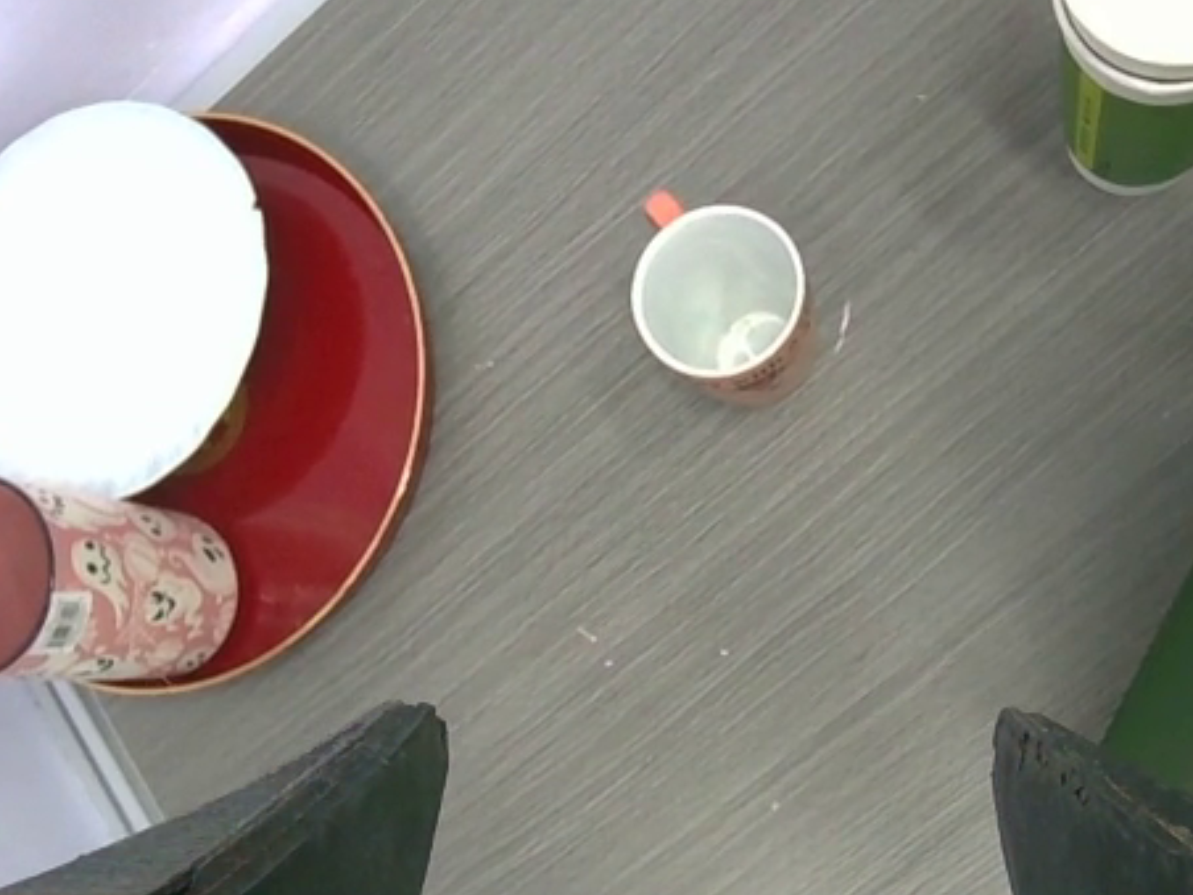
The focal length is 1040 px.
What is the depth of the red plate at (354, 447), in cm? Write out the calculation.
Actual span ≈ 26.3 cm
Edges: (240, 673), (335, 164)
Span in the image = √((335 - 240)² + (673 - 164)²) = 518 px
Distance from the camera = focal length × actual span / span in the image = 1040 × 26.3 / 518 = 52.8 cm
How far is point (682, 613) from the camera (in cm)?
48.4
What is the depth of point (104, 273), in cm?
54.0
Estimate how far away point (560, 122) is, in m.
0.52
